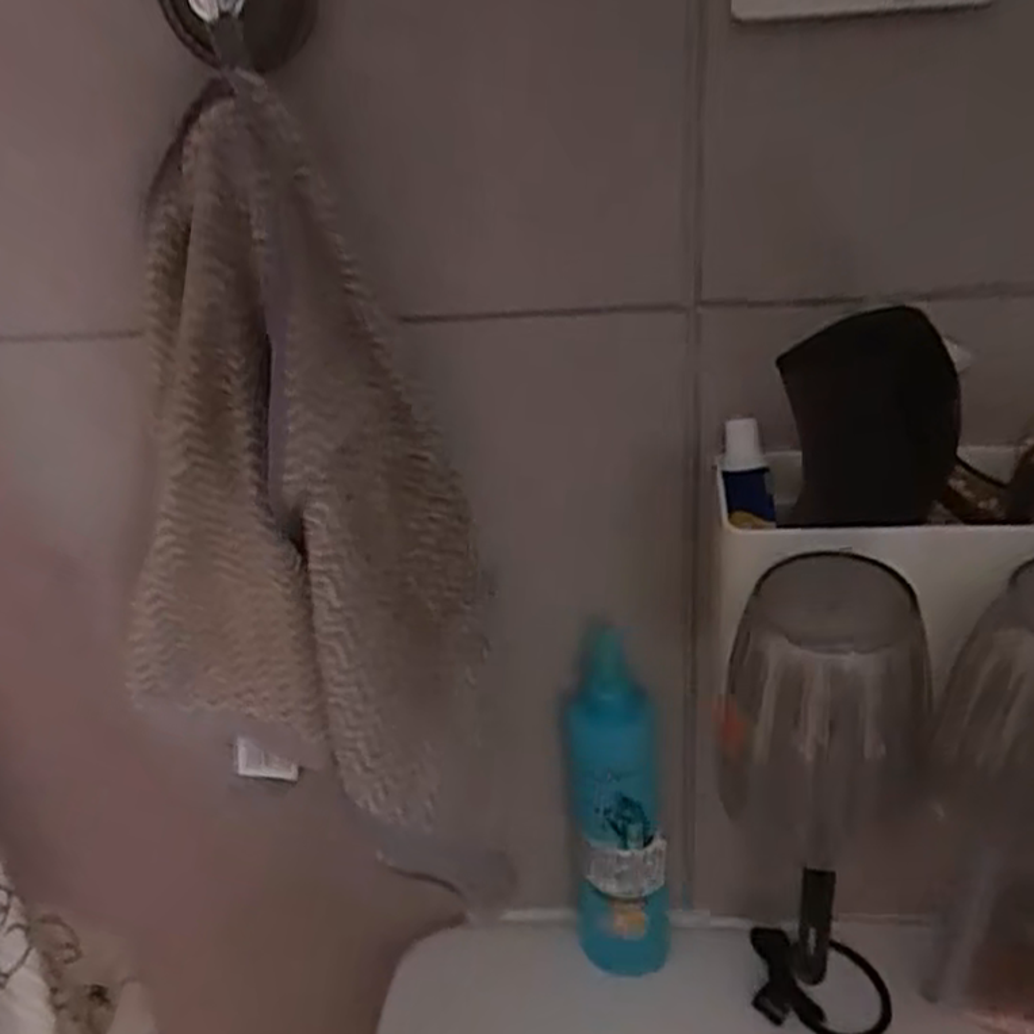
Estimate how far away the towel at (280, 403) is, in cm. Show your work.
Endpoints: (266, 84), (237, 731)
Physical size ≈ 25.6 cm
Apparent size = √((266 - 237)² + (731 - 84)²) = 648 px
Focal length ≈ 1000 px
Depth = focal length × physical size / apparent size = 1000 × 25.6 / 648 = 39.5 cm
